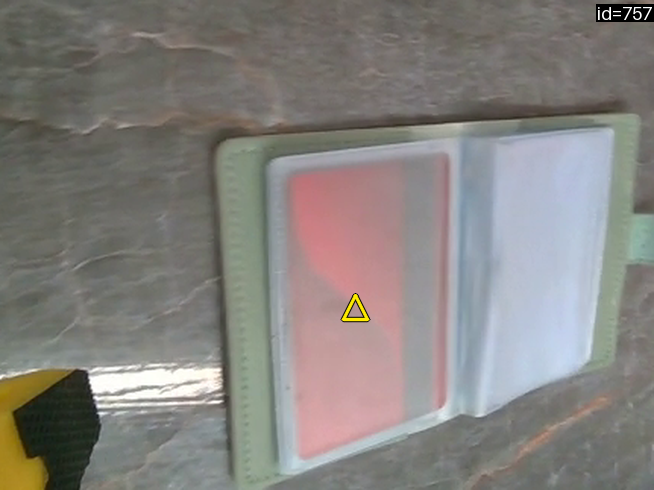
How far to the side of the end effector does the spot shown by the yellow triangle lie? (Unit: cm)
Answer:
left by 0.8
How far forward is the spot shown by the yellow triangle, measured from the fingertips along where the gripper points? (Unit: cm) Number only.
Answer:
7.3
